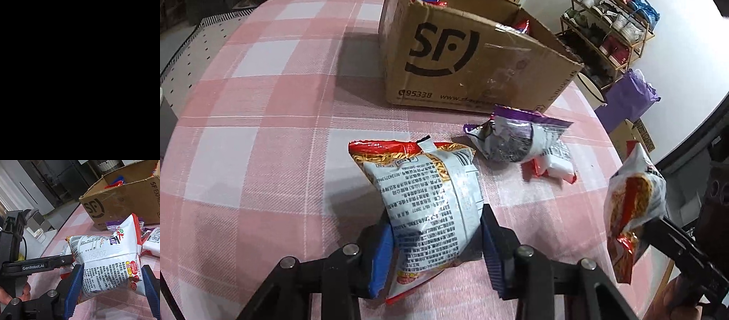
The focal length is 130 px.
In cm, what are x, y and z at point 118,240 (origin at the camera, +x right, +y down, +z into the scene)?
(3.7, 0.0, 12.5)

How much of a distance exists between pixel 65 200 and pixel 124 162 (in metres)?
2.124

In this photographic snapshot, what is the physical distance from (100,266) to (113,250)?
1.9 cm

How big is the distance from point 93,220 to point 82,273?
12.36 inches

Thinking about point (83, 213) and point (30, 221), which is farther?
point (30, 221)

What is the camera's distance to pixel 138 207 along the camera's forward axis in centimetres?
28.5

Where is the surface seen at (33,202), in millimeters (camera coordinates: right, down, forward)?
(-1602, -1232, 4166)

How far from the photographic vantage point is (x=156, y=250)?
21.7 cm

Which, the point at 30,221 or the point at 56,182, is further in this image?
the point at 56,182

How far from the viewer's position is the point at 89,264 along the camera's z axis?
0.128 m

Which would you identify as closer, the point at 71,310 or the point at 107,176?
the point at 71,310

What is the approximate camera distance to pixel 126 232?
4.97 inches

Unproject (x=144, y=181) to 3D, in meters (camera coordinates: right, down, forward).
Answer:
(0.124, -0.120, 0.226)

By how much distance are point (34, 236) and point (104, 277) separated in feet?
3.988

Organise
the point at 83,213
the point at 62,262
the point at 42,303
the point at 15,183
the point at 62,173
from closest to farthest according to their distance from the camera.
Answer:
the point at 42,303 < the point at 62,262 < the point at 83,213 < the point at 62,173 < the point at 15,183

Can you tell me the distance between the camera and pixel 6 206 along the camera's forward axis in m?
3.868

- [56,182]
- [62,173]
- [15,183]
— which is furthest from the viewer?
[15,183]

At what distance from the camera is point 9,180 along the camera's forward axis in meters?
3.762

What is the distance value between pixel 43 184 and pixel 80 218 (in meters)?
3.491

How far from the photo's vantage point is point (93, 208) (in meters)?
0.378

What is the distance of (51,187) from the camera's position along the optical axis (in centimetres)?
358.8

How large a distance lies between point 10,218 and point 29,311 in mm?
165

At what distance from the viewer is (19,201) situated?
4.063 metres
